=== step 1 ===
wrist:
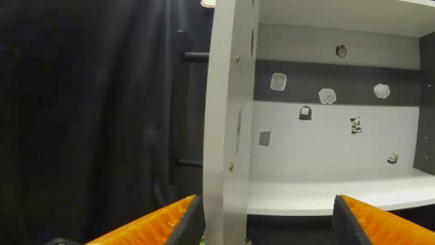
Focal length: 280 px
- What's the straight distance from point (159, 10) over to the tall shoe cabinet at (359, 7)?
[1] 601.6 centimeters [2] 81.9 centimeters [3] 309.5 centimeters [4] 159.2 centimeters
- [2] 81.9 centimeters
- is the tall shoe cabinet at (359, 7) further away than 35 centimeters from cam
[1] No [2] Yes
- [2] Yes
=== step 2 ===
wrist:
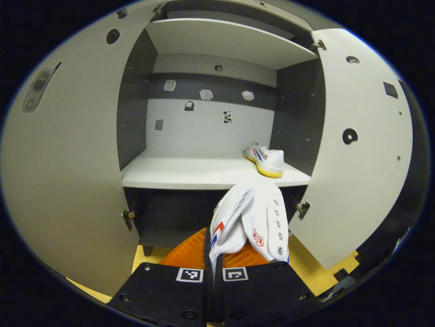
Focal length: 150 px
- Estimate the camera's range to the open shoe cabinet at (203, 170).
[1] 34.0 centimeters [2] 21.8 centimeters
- [1] 34.0 centimeters
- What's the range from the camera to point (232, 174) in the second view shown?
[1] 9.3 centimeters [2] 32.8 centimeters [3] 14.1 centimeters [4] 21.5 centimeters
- [2] 32.8 centimeters
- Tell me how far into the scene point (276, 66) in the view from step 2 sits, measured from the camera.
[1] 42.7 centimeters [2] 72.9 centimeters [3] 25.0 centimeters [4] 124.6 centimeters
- [1] 42.7 centimeters
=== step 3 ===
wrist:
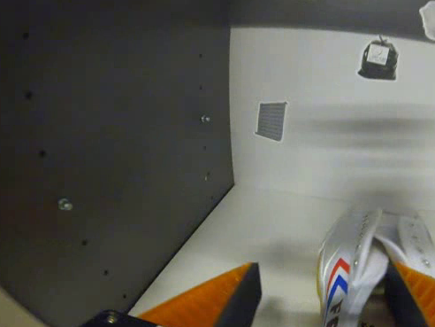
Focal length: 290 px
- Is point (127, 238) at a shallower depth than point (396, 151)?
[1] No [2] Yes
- [2] Yes
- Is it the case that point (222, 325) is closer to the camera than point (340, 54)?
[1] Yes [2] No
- [1] Yes
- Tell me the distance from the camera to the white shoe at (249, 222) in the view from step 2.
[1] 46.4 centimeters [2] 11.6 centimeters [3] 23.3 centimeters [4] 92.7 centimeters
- [2] 11.6 centimeters
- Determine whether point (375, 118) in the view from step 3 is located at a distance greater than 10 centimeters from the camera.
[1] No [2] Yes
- [2] Yes
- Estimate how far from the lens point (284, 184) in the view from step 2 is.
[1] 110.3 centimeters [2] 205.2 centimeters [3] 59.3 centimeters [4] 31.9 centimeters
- [4] 31.9 centimeters
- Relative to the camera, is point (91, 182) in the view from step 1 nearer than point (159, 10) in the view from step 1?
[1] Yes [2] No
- [1] Yes
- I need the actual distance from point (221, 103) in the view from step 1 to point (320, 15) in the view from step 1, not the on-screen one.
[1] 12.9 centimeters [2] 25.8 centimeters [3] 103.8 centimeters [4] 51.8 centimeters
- [4] 51.8 centimeters
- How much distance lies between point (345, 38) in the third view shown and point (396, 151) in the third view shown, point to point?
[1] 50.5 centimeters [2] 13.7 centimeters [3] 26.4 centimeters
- [2] 13.7 centimeters
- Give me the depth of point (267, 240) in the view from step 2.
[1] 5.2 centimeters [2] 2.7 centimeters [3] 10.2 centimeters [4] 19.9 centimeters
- [3] 10.2 centimeters
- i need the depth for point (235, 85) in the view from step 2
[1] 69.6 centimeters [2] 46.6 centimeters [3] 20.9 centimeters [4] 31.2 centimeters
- [2] 46.6 centimeters
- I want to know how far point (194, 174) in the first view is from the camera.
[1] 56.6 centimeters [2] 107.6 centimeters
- [2] 107.6 centimeters
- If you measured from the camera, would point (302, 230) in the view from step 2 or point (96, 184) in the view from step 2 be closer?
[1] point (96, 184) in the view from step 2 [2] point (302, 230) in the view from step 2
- [1] point (96, 184) in the view from step 2
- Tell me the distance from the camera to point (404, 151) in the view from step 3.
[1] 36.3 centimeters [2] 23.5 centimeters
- [2] 23.5 centimeters
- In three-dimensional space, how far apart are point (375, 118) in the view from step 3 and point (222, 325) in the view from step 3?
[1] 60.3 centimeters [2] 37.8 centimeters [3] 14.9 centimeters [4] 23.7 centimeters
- [4] 23.7 centimeters
